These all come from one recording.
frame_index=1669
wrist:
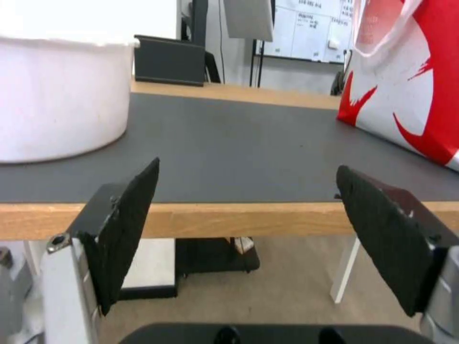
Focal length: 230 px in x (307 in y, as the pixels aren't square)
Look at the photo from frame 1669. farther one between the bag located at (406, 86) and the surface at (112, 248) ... The bag located at (406, 86).
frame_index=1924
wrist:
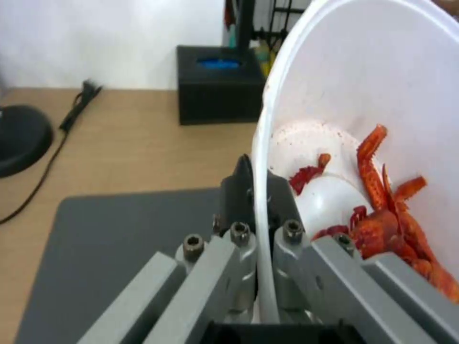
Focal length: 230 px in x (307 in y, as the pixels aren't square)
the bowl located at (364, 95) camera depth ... 211 mm.
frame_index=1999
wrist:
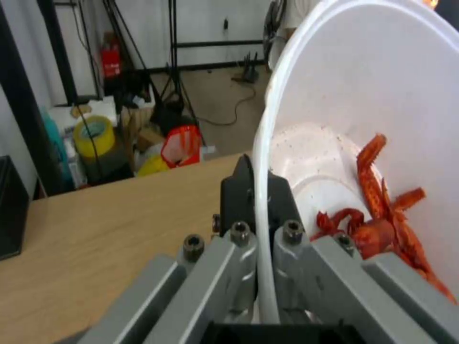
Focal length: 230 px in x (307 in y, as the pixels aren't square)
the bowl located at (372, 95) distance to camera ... 201 mm.
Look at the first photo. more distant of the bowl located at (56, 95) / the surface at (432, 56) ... The surface at (432, 56).
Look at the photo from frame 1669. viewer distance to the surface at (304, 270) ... 1342 mm.
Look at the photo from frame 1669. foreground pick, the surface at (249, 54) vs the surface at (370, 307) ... The surface at (370, 307).
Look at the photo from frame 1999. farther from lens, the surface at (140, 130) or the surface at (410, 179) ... The surface at (140, 130).
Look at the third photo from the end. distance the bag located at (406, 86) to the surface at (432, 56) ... 44 mm.
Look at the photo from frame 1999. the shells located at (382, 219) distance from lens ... 185 mm.
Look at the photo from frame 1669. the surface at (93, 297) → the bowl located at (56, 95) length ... 199 mm.
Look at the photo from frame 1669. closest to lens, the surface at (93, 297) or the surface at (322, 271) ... The surface at (93, 297).
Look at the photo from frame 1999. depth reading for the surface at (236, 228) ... 102 mm.
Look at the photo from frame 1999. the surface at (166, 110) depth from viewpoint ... 2000 mm.
